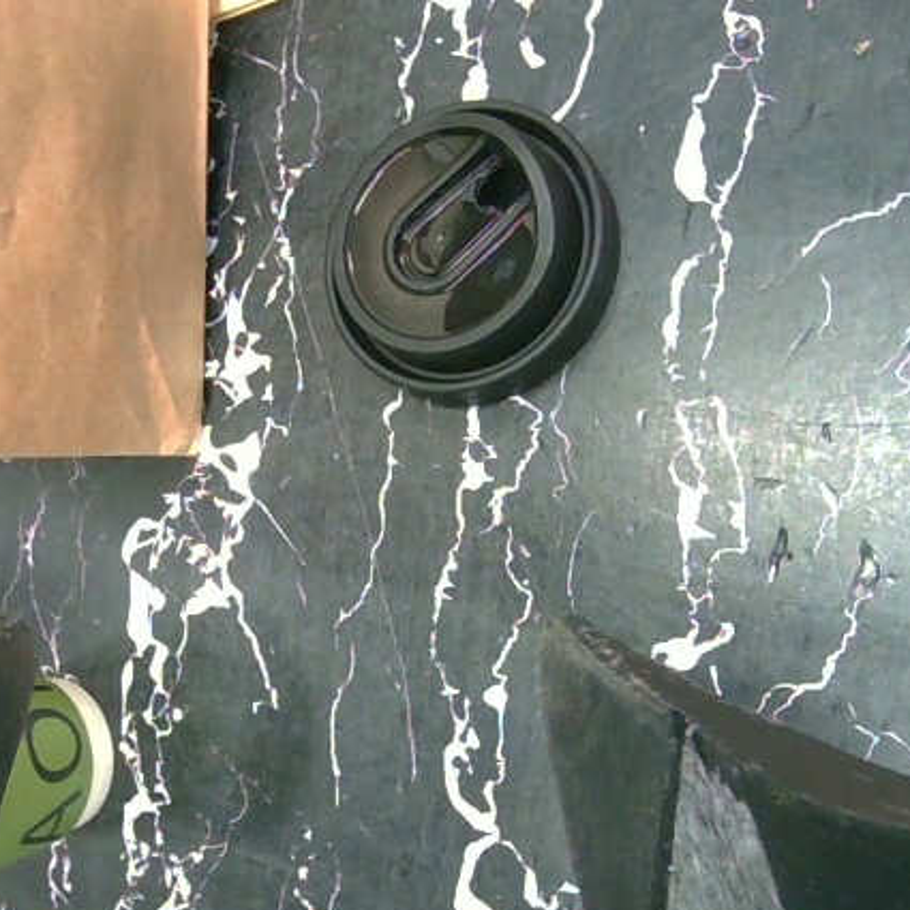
<question>What's the range from the camera to the black lid at pixel [474, 225]? In centimeters, please. Roughly is fine. Reply in plain English.</question>
<answer>About 27 cm.</answer>
<question>Give your best guess for how wide the black lid at pixel [474, 225] is. In centimeters, please. Roughly is fine. Reply in plain English.</question>
<answer>Just about 9 cm.</answer>
